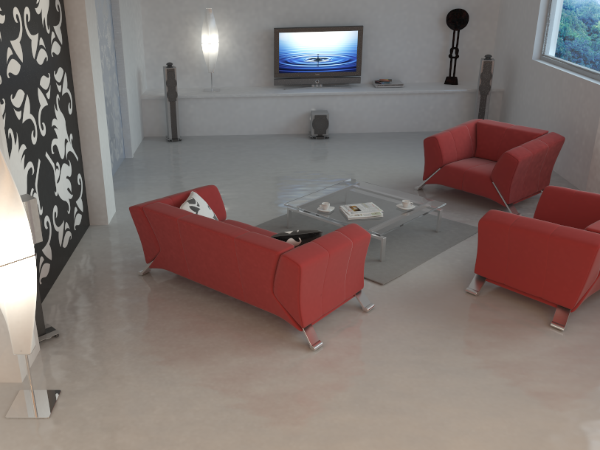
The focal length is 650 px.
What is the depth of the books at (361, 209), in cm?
629.7
